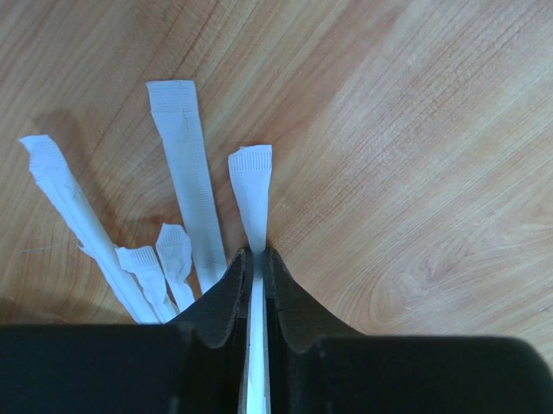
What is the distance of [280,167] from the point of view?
12.7 cm

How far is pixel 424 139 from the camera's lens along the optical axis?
0.396 feet

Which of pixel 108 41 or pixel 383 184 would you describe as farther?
pixel 383 184

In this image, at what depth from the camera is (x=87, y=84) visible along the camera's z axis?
109mm

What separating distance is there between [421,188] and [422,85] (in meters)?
0.04

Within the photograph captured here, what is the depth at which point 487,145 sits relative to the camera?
0.399ft

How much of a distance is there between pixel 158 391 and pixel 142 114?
0.10m

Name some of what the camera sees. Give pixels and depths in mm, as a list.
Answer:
- white paper-wrapped straw (252,186): 129 mm

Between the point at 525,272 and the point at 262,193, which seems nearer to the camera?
the point at 262,193

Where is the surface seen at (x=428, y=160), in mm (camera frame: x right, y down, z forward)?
(50, -15, 125)

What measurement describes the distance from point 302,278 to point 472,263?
6.9cm

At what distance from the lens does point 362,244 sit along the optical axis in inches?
5.81

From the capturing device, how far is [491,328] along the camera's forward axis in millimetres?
179

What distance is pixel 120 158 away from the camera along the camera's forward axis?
4.90 inches

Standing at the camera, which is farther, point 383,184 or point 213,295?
point 383,184

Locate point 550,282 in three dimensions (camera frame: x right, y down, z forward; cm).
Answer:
(11.5, 3.2, 16.0)

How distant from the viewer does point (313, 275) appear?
0.518 ft

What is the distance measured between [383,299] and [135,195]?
0.373ft
